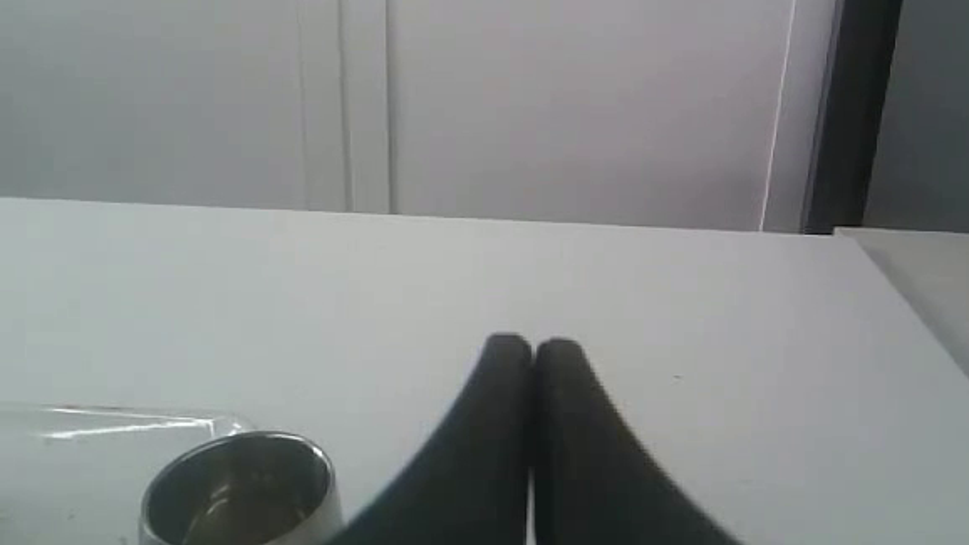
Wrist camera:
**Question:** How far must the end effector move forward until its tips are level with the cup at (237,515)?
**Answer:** Roughly 6 in.

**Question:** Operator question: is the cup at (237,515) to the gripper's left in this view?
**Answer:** Yep.

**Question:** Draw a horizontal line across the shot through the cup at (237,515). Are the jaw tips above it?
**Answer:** Yep.

